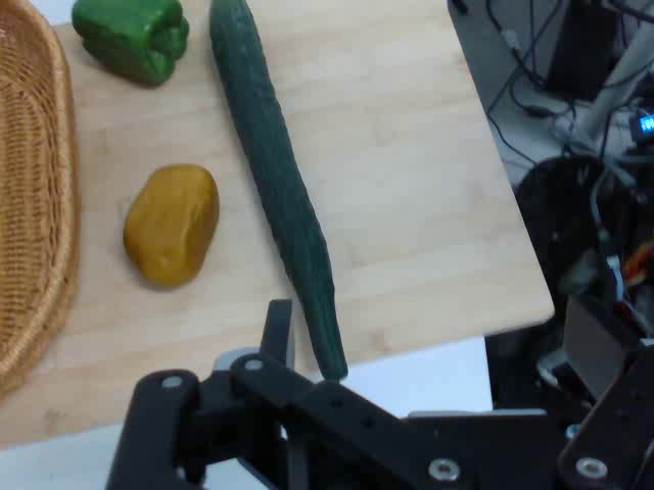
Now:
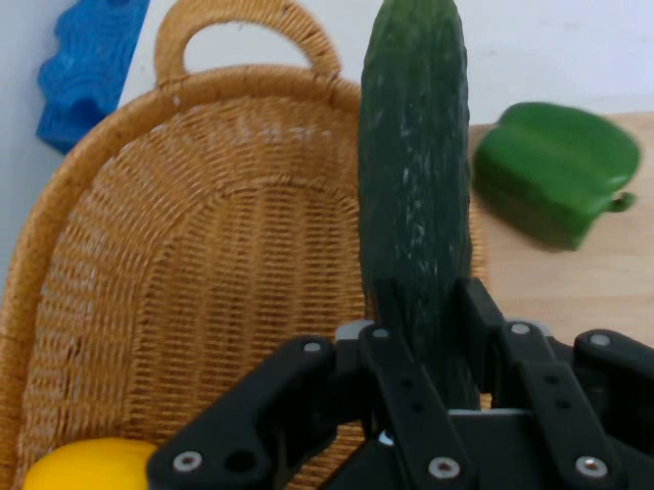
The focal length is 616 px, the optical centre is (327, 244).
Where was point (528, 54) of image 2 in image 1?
out of view
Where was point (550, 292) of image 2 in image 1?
[152, 112]
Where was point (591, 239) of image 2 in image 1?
[177, 76]
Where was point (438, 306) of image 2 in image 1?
out of view
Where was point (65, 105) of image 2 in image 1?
out of view
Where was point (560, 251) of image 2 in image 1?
[157, 86]
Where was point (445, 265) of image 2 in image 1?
out of view
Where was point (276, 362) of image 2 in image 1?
on the gripper
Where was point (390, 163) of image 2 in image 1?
out of view
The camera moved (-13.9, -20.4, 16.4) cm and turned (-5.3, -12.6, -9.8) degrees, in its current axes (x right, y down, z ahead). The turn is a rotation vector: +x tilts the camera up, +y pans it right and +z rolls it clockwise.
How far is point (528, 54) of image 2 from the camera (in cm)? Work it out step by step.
In image 1: out of view, so can't triangulate
Estimated depth ~ 42.9 cm
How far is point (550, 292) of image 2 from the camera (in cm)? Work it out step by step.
In image 1: (152, 112)
Lens distortion: small
Without the rotation = (152, 112) rotated by (5.3, 12.6, 9.8) degrees = (318, 40)
Shift in y = 40 - 292 = -252 px
Pixels from centre = 40 - 244 = -204 px
Depth = (focal length * move down - pixels from centre * move ahead) / shift = (616 * (-20.4) - (-204) * 16.4) / (-252) = (-12566.4 - (-3345.6)) / (-252) = -9220.8 / (-252) = 36.6 cm
